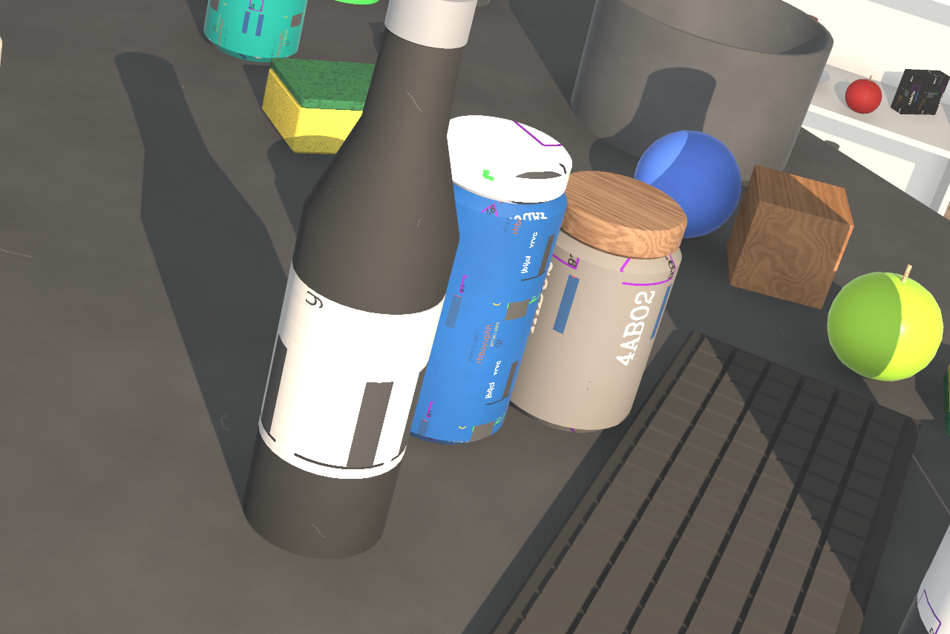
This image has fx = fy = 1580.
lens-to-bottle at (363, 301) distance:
57.8cm
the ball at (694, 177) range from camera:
95.3cm
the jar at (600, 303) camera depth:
72.3cm
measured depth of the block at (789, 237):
93.4cm
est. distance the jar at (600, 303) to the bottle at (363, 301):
17.5cm
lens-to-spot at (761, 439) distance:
76.6cm
